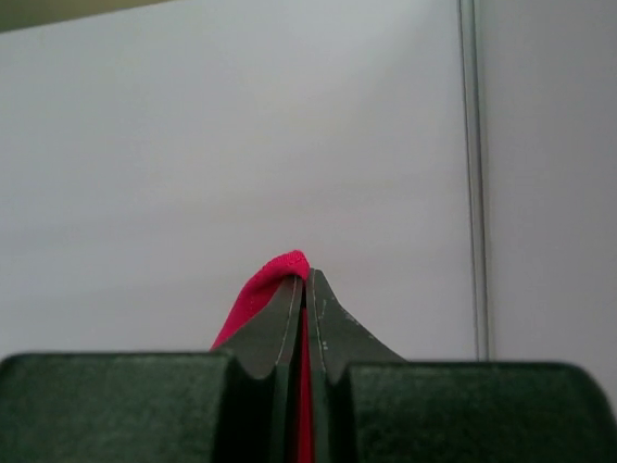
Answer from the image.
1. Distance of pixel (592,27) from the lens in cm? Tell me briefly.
Roughly 42.7 centimeters from the viewpoint.
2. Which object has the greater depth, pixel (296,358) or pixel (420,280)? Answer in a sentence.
The more distant is pixel (420,280).
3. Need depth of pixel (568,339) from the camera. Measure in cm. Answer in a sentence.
That's 55.0 centimeters.
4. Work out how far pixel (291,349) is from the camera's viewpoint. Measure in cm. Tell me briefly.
Roughly 8.1 centimeters.
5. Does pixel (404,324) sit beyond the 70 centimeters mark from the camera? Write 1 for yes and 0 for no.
1
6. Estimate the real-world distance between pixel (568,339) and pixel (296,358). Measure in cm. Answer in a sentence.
That's roughly 59.4 centimeters.
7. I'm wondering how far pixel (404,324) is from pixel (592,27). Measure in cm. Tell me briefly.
About 62.9 centimeters, straight-line.
